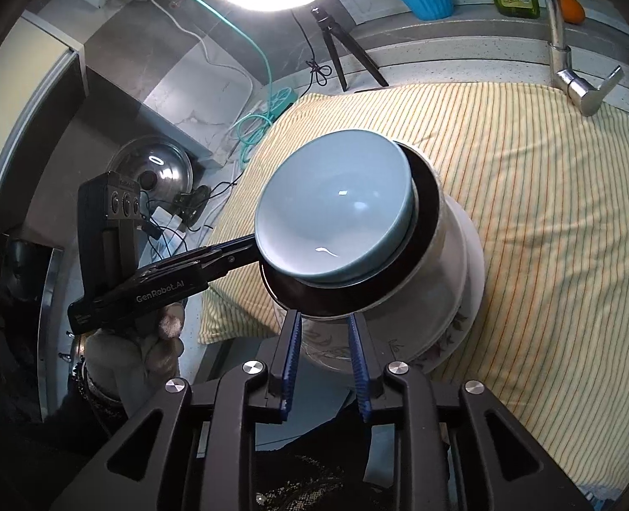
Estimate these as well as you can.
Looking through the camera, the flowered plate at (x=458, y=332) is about 0.163 m away.
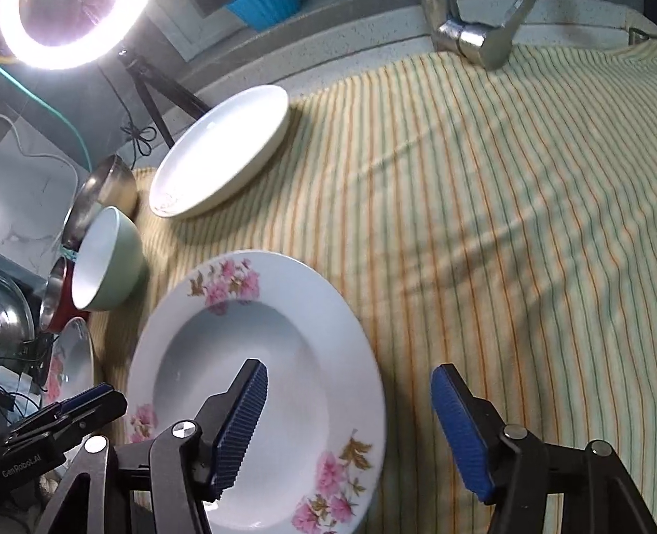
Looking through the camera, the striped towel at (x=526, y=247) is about 0.155 m away.
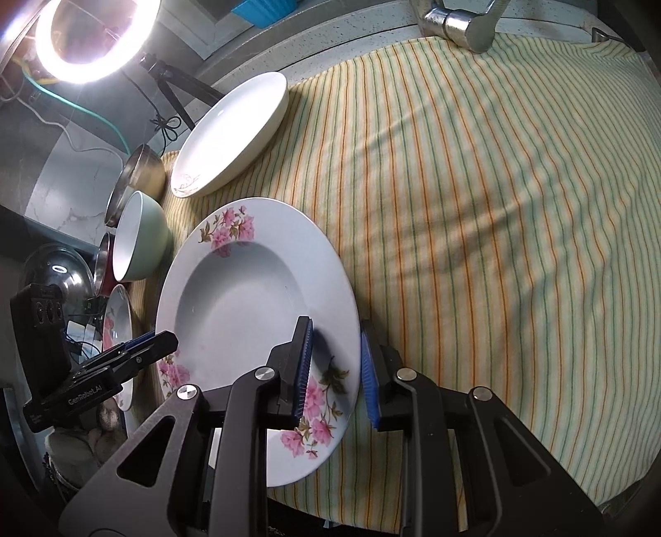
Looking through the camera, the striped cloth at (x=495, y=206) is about 0.121 m away.
